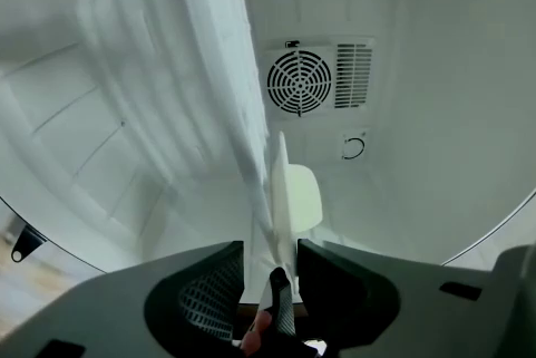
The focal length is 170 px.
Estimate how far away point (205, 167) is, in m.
0.295
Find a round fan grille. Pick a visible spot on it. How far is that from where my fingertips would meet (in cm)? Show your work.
Where the fingertips would meet: pixel (283, 239), depth ≈ 11.0 cm
Round fan grille: pixel (299, 79), depth ≈ 18.5 cm
Ahead = object depth - fingertip depth = 18.5 - 11.0 = 7.5 cm
Right of the fingertips ≈ 2.5 cm
Down from the fingertips ≈ -15.1 cm
Straight-line distance = √(ahead² + right² + down²) = √(7.5² + 2.5² + (-15.1)²) = 17.0 cm
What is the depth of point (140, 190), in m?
0.218
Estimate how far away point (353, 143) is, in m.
0.262
